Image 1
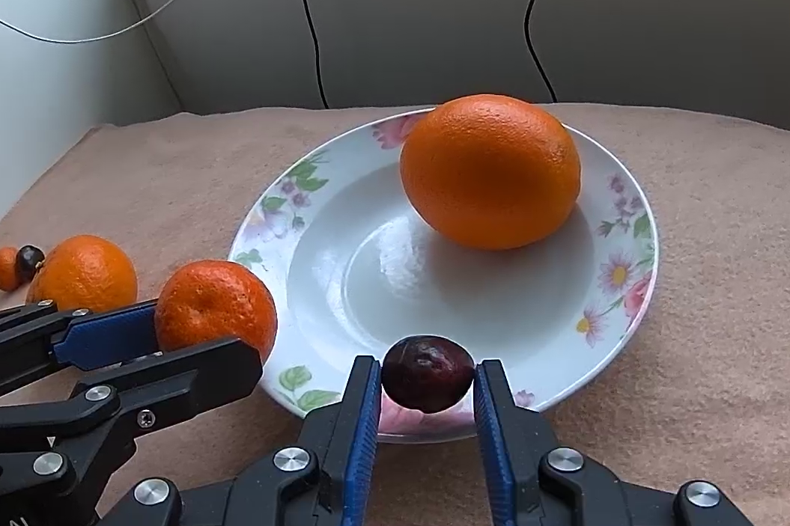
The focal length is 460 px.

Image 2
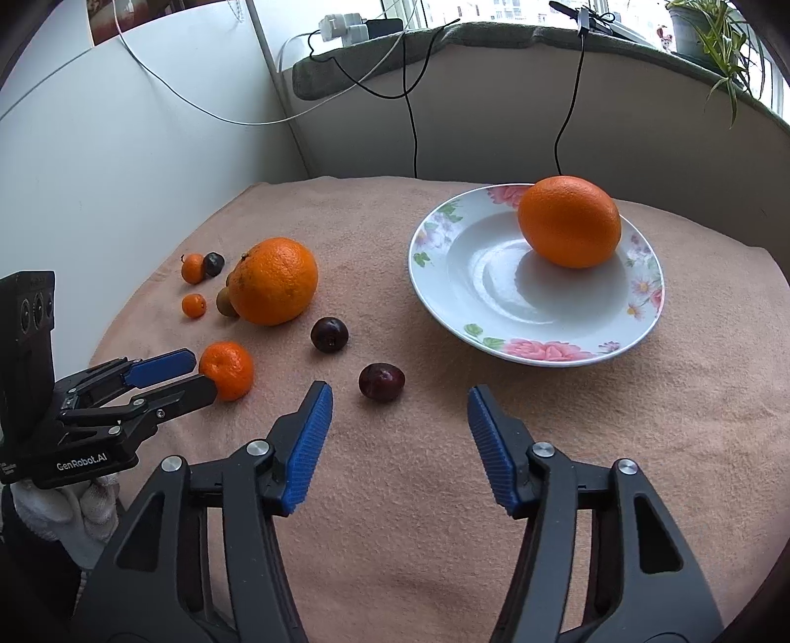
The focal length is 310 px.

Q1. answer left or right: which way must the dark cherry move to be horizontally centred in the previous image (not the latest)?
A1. right

